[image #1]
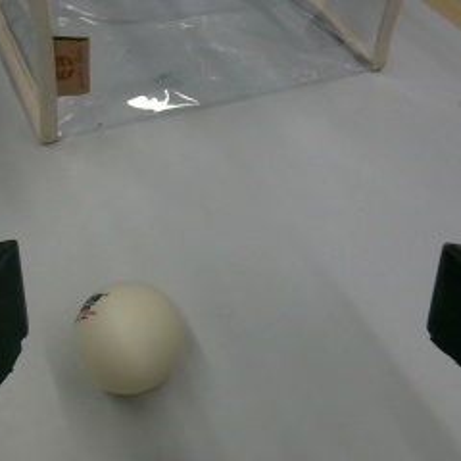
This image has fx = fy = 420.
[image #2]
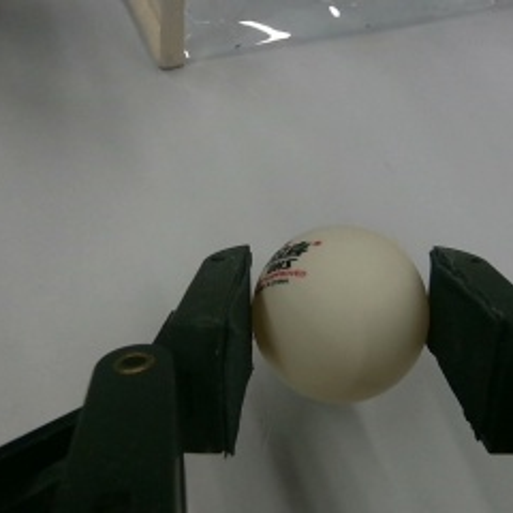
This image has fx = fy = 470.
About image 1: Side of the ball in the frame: left.
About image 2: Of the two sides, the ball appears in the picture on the right.
